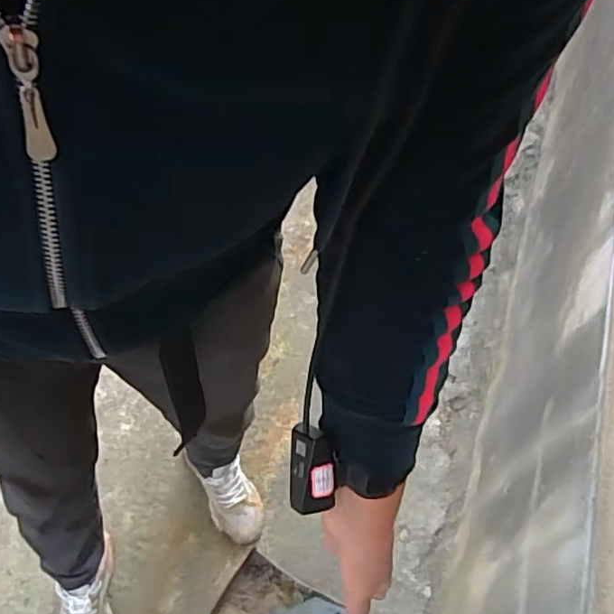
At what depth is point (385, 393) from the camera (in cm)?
43.2

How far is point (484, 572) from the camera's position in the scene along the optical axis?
0.991m

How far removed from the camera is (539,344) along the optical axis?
1.182m

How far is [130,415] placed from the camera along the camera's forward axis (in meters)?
1.309

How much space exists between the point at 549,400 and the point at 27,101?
0.993 m

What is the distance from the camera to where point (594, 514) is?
735 millimetres

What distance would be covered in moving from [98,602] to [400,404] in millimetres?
877

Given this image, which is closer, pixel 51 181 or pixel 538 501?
pixel 51 181

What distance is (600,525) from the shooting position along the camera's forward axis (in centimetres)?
70.9

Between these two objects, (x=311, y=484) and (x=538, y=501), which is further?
(x=538, y=501)

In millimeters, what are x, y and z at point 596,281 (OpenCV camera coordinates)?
(468, -37, 1037)

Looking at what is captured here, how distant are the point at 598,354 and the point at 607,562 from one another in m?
0.334

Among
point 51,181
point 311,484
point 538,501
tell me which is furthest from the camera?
point 538,501

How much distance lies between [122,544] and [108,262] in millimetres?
1099

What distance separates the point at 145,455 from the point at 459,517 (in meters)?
0.676

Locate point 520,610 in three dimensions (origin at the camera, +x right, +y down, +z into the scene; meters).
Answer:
(0.283, 0.414, 0.814)

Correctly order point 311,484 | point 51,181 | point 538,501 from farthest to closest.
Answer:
1. point 538,501
2. point 311,484
3. point 51,181

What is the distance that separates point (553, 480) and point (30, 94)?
0.886m

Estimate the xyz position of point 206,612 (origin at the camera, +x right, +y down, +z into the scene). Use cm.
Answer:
(-20.3, 60.5, 111.6)

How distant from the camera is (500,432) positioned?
1191 mm

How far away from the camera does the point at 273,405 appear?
4.631ft

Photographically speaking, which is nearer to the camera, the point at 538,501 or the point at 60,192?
the point at 60,192

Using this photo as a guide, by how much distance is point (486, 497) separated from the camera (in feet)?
3.688
